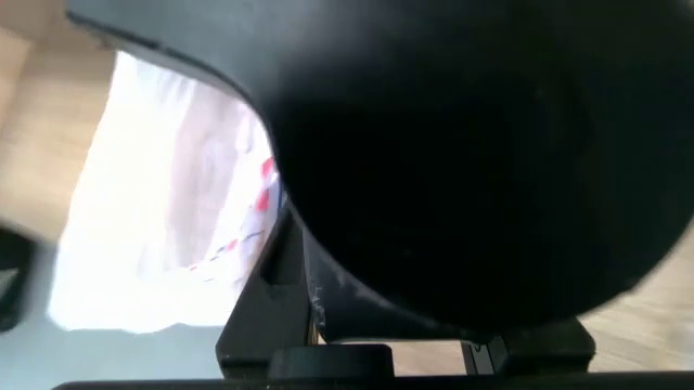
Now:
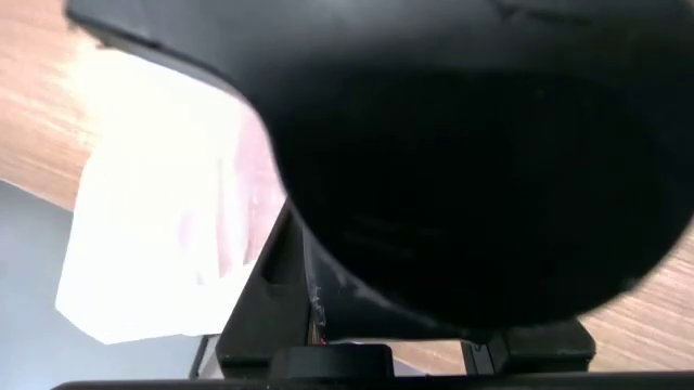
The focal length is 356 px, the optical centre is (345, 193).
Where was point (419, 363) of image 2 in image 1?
hidden
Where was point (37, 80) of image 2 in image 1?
[70, 178]
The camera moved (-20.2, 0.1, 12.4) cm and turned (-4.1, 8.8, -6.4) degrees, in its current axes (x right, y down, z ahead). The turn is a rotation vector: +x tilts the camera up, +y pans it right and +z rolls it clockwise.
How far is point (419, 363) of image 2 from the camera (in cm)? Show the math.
In image 1: hidden, so can't triangulate
Depth by eye ≈ 24.3 cm
